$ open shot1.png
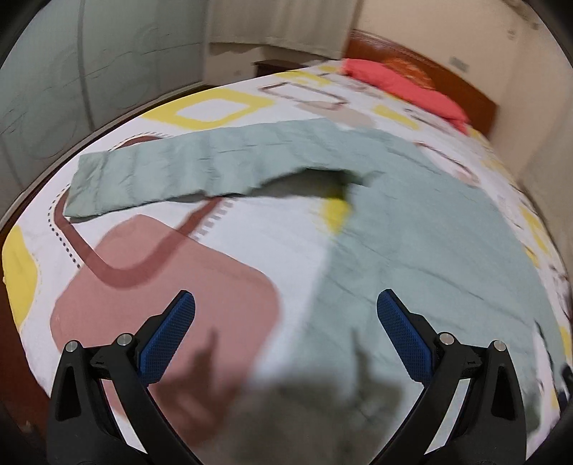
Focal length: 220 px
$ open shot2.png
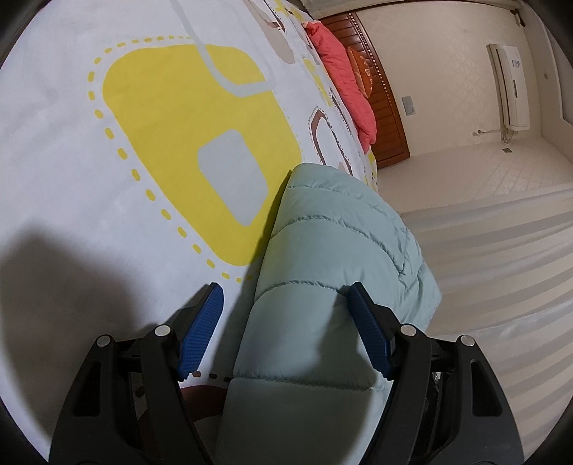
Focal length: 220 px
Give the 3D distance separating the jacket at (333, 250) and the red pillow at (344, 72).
It comes to 130.4 centimeters.
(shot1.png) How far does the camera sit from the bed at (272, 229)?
That's 22.3 centimeters.
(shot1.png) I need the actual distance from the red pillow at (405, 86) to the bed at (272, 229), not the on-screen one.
Approximately 138.7 centimeters.
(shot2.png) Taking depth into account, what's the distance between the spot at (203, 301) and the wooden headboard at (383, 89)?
roughly 189.6 centimeters
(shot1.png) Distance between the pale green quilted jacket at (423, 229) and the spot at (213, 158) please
27.8 centimeters
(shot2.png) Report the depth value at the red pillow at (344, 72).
Roughly 99.7 centimeters.
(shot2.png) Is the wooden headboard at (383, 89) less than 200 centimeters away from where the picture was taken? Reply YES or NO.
YES
